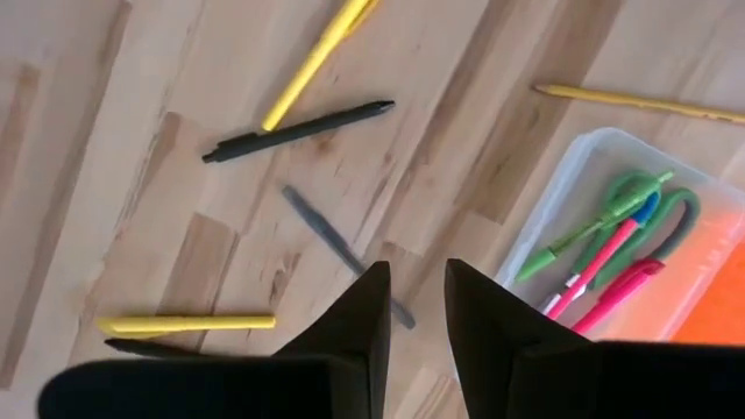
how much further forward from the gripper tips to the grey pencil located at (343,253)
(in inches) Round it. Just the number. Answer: 7
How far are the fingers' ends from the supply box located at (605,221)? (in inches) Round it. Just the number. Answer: 9
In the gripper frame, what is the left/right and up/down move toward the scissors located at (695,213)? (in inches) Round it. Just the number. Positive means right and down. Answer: [9, 2]
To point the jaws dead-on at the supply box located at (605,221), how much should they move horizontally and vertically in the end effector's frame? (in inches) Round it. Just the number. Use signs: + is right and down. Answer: [6, 2]
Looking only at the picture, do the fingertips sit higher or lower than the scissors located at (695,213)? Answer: lower
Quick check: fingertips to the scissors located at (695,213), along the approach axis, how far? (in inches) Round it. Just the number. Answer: 6
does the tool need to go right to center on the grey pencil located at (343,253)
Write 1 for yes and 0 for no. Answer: 0
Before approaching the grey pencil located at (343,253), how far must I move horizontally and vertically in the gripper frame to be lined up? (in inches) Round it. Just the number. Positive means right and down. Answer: [-2, 3]
